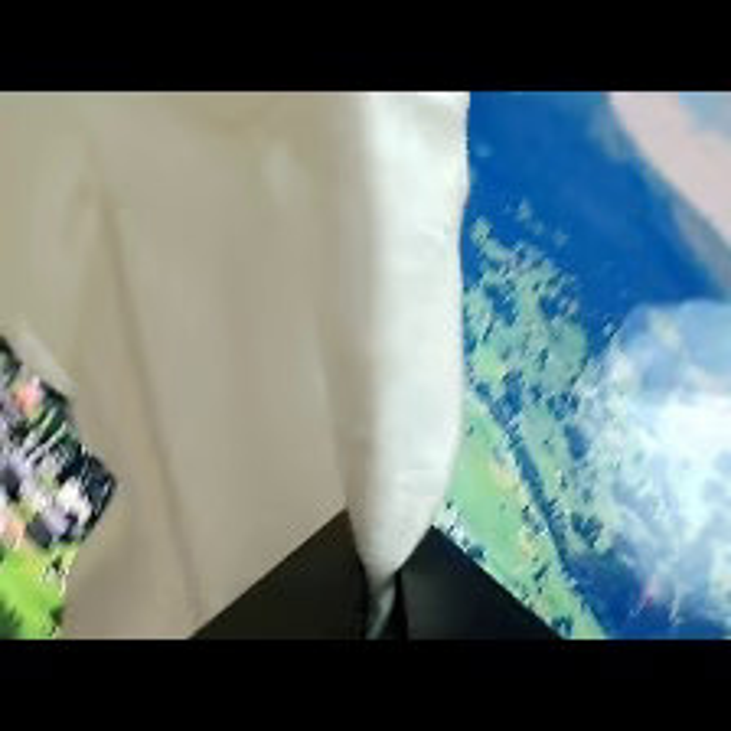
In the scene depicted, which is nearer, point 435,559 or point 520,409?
point 435,559

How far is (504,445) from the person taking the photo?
563 mm

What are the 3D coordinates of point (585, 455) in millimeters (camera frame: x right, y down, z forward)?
(200, 38, 569)

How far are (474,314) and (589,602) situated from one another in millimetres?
228

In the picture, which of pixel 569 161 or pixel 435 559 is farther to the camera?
pixel 569 161

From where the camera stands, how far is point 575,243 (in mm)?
589

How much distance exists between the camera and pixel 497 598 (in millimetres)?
114

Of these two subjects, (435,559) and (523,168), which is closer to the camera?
(435,559)

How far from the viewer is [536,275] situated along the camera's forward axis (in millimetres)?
587

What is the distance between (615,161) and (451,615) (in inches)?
22.23

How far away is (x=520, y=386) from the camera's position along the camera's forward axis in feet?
1.883

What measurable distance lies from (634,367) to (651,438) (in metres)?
0.057

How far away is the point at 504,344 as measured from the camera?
1.899 feet

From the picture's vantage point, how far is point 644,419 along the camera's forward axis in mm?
577

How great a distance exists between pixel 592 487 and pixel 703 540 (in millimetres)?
90

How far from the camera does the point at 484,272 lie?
58.5 cm

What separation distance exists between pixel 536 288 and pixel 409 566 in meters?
0.496

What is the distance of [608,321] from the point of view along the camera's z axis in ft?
1.920

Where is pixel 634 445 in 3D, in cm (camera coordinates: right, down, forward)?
(23.8, 3.1, 57.3)

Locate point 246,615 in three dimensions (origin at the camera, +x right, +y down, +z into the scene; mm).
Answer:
(-11, 31, 110)

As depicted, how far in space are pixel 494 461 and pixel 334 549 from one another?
1.450 feet
